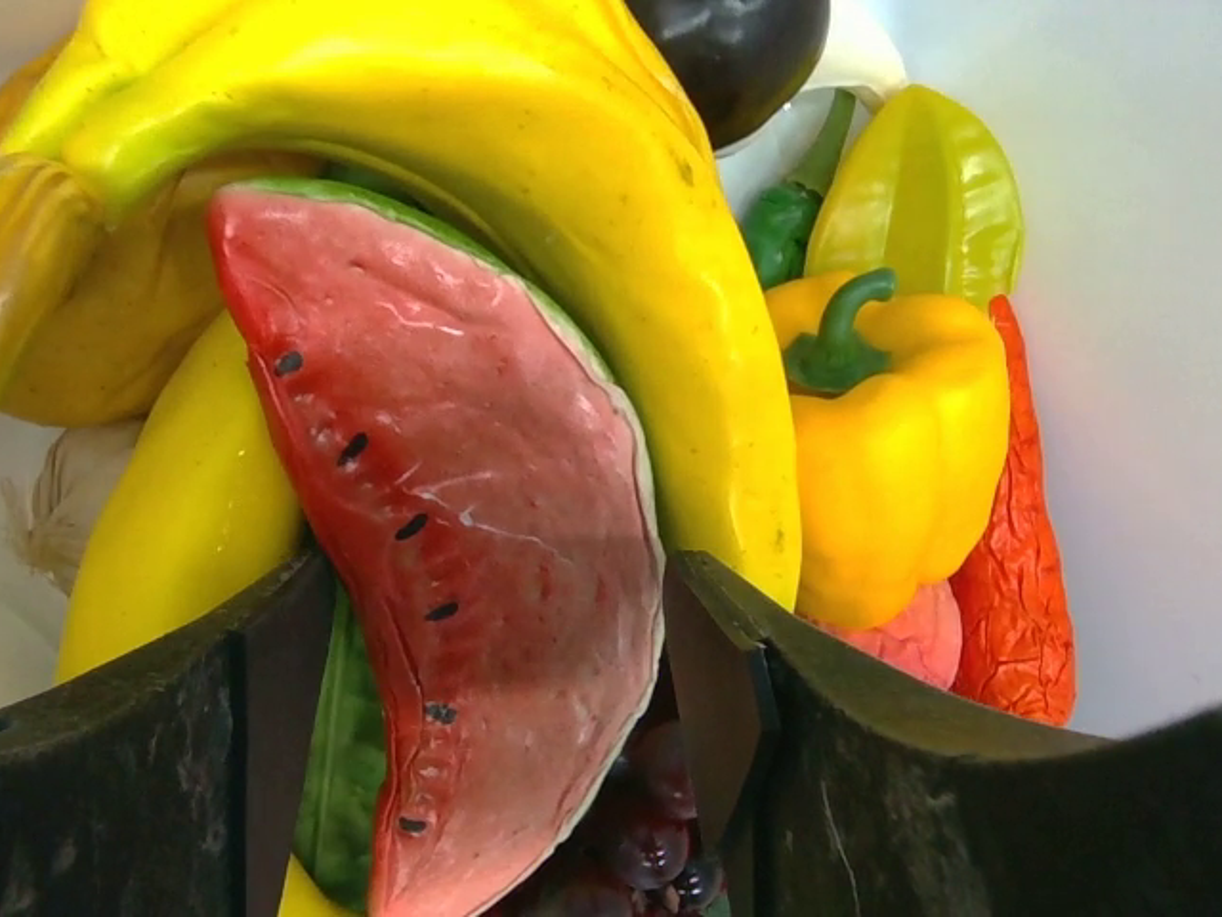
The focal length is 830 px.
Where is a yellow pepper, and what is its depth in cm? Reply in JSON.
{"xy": [894, 362], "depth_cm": 18.1}
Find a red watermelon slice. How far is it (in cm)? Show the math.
Pixel: (445, 405)
Edge pixels: (328, 556), (649, 479)
Span in pixels = sqrt((649 - 328)^2 + (556 - 479)^2) = 330 px
Actual span ≈ 5.6 cm
Distance = focal length * actual span / span in pixels = 830 * 5.6 / 330 = 14.1 cm
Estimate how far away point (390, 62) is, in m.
0.11
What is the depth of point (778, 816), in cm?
8.5
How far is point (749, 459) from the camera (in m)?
0.15
